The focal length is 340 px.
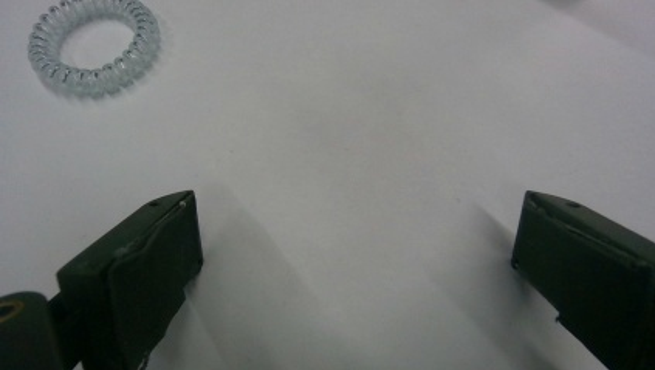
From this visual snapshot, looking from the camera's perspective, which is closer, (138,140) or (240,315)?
(240,315)

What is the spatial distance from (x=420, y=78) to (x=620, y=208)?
8.1 cm

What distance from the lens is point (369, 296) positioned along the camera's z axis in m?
0.096

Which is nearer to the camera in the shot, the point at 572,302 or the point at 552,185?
the point at 572,302

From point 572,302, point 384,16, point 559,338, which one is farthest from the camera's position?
point 384,16

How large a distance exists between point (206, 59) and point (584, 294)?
5.59 inches

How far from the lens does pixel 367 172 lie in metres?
0.114

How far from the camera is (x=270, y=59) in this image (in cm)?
13.7

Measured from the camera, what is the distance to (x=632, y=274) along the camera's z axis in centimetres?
5.6

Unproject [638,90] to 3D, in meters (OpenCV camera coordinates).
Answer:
(0.122, -0.037, 0.131)

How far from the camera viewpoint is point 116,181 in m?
0.111

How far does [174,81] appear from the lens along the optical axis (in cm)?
13.1

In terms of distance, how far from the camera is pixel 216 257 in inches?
3.97

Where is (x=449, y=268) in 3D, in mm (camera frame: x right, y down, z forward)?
(36, 25, 100)

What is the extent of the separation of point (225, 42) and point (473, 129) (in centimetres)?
10.5

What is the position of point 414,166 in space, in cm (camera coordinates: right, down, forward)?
(3.0, -0.6, 11.5)

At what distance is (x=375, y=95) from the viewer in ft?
0.422

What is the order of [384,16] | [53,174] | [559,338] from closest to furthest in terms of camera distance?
1. [559,338]
2. [53,174]
3. [384,16]

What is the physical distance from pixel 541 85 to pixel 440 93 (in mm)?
41

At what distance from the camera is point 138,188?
111mm

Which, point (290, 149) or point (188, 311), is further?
point (290, 149)

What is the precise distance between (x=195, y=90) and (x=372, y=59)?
0.071 meters

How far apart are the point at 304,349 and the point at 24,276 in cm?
8.5
